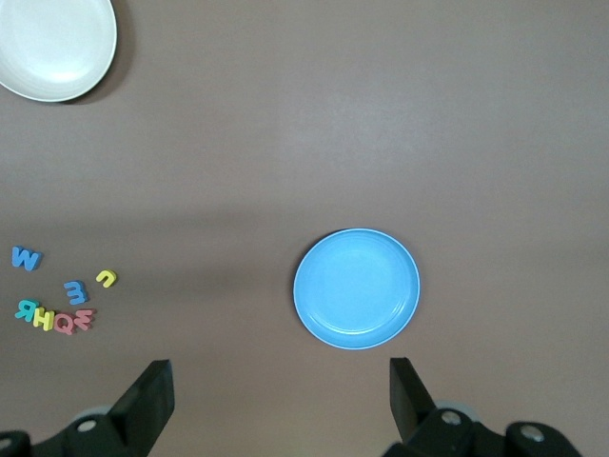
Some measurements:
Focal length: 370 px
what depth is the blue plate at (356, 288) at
Approx. 0.590 m
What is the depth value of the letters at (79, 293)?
Approx. 0.573 m
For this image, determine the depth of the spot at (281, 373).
Approx. 0.617 m
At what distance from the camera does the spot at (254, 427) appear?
Approx. 0.633 m
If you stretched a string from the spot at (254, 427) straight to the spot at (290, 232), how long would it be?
Approx. 0.349 m
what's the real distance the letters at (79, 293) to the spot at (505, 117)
Approx. 0.714 m
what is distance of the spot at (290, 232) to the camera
Approx. 0.576 m
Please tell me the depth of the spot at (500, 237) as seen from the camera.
Approx. 0.589 m
